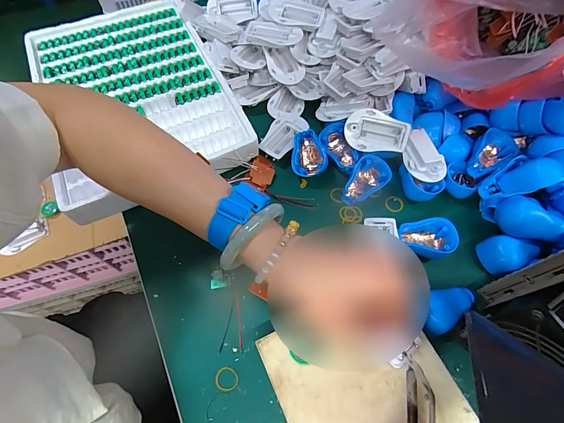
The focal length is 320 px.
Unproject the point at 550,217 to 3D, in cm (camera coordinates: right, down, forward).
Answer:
(29.3, 0.7, 34.9)

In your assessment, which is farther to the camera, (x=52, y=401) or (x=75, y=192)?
(x=75, y=192)

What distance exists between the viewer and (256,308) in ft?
1.17

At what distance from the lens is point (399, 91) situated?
0.45 metres

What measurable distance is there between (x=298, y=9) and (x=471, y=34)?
0.24 m

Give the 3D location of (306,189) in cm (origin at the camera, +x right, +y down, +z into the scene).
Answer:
(3.4, -2.9, 43.2)

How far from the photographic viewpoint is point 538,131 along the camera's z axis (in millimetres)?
387

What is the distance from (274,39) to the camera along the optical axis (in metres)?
0.46

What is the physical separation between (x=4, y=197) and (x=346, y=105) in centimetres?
37.7

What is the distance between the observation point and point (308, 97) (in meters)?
0.47

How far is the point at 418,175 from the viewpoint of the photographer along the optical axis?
401mm

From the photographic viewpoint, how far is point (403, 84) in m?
0.43

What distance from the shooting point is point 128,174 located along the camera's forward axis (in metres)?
0.25

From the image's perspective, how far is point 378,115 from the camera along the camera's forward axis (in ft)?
1.34

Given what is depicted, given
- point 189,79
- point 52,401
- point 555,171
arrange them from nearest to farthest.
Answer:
1. point 52,401
2. point 555,171
3. point 189,79

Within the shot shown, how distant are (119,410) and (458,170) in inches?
17.89

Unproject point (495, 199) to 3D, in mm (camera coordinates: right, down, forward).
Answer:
(254, -14, 381)

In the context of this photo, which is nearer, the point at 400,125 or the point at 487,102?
the point at 487,102

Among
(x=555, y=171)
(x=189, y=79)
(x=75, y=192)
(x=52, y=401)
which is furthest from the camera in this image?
(x=189, y=79)

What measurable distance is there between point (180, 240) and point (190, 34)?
346 mm

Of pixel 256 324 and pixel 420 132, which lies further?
pixel 420 132

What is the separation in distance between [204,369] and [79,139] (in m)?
0.24

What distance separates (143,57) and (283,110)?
23.2cm
